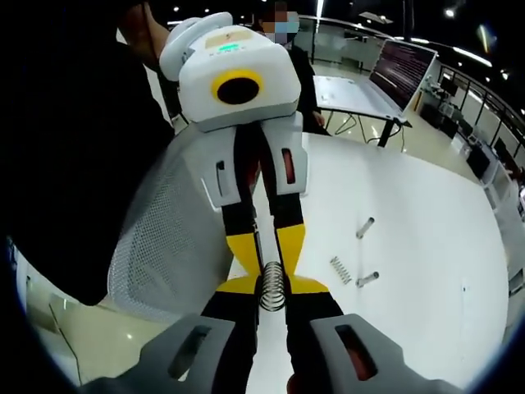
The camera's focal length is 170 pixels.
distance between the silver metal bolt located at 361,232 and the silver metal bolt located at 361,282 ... 94 mm
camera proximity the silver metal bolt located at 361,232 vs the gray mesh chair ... The gray mesh chair
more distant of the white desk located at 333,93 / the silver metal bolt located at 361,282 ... The white desk
